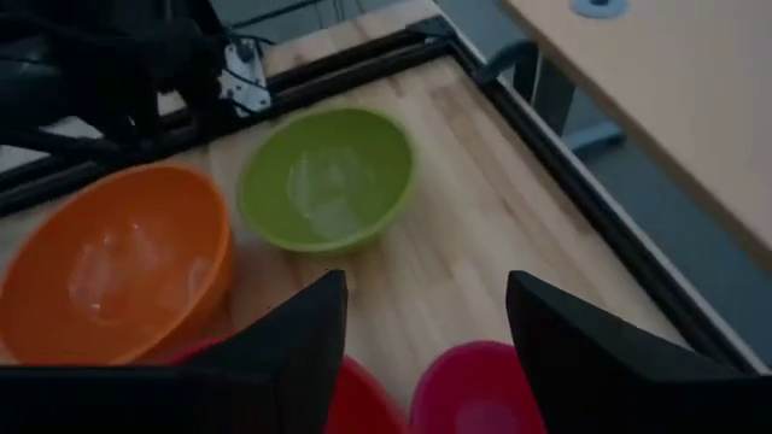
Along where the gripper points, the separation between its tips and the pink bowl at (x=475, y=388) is 167 mm.
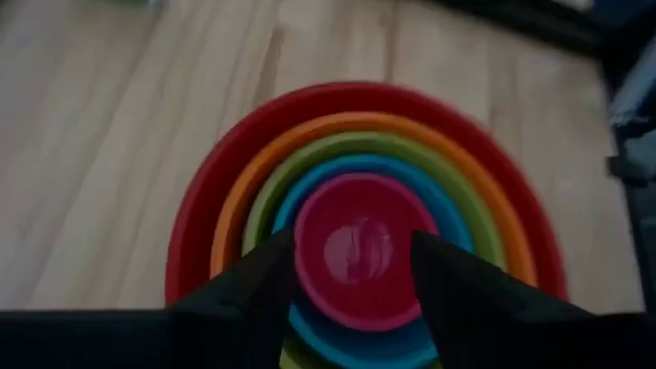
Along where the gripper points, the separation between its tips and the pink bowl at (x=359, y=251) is 128 mm.
